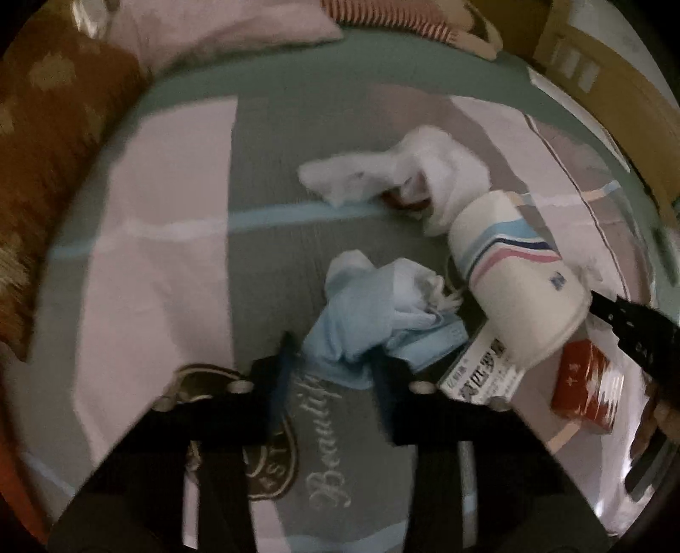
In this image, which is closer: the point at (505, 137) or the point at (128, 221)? point at (128, 221)
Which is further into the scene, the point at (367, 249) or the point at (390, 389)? point at (367, 249)
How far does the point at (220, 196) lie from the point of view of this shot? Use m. 0.169
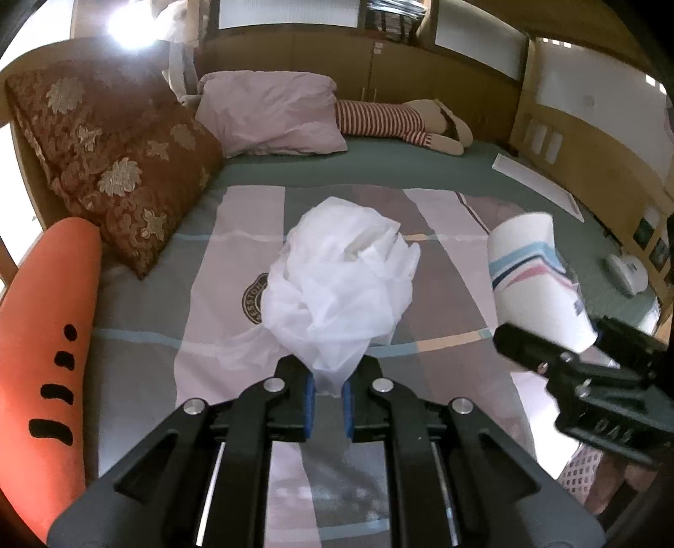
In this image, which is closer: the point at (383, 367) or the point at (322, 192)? point at (383, 367)
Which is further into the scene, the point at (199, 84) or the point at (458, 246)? point at (199, 84)
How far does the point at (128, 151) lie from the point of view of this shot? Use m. 0.297
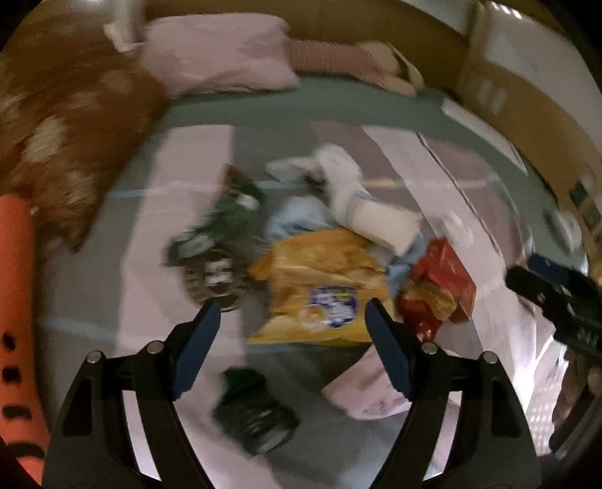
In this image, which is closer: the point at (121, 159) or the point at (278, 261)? point at (278, 261)
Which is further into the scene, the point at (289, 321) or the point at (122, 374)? point at (289, 321)
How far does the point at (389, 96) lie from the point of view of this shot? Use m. 0.657
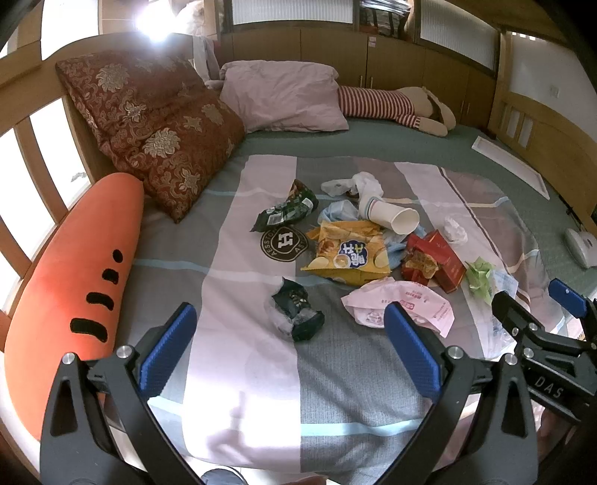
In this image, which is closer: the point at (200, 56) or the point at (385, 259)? point at (385, 259)
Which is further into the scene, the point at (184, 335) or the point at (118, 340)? point at (118, 340)
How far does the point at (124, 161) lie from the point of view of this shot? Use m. 0.351
